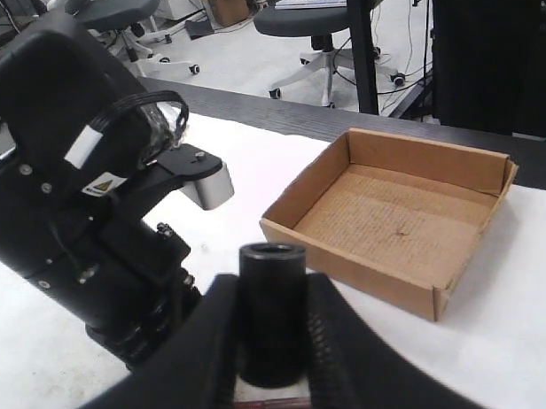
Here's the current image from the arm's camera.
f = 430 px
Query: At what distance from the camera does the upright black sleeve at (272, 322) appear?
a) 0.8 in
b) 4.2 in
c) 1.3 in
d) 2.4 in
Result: b) 4.2 in
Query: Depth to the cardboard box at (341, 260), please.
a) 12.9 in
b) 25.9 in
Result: a) 12.9 in
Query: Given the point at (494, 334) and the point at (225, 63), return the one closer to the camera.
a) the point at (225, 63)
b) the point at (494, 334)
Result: b) the point at (494, 334)
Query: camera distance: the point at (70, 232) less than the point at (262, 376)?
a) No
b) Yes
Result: a) No
